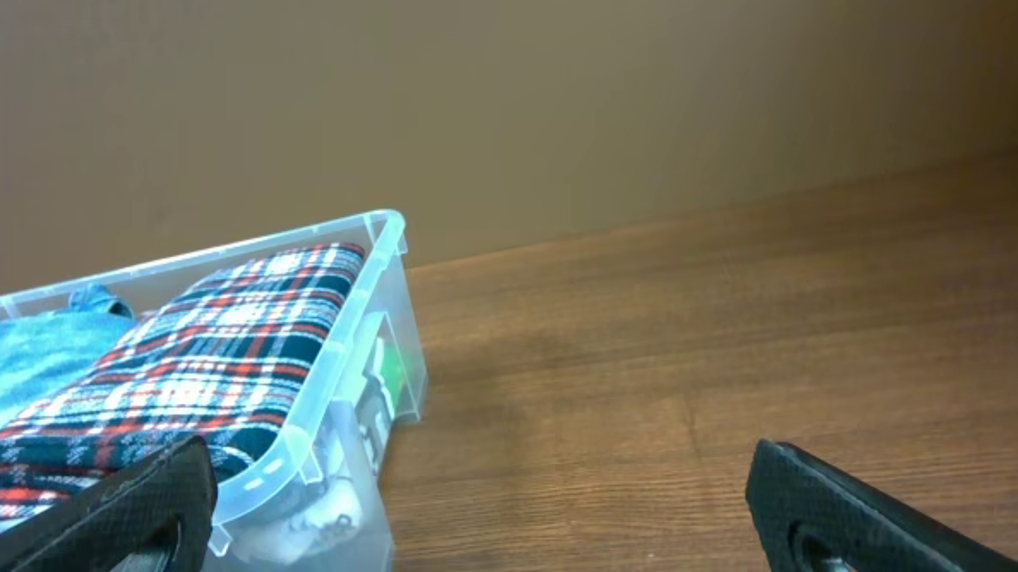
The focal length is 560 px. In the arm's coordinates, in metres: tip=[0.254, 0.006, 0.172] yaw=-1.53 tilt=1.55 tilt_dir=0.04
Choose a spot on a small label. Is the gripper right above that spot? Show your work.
Small label: pixel (386, 375)
Going straight down, the gripper lands: below the picture
Gap right in the picture ≈ -0.099 m
Gap up in the picture ≈ 0.208 m
Picture right, in the arm's axes = (cos(yaw), sin(yaw)) = (cos(-1.53), sin(-1.53)) = (0.041, -0.999)
Picture up, in the arm's axes = (-sin(yaw), cos(yaw)) = (0.999, 0.041)
Move = gap right × picture right + gap up × picture up = -0.099 × (0.041, -0.999) + 0.208 × (0.999, 0.041) = (0.204, 0.107) m
Target = tip + move = (0.254, 0.006) + (0.204, 0.107) = (0.458, 0.113) m
Distance to move = √(0.204² + 0.107²) = 0.230 m
Lined up (within 0.02 m)? 0.230 ≥ 0.02, so no
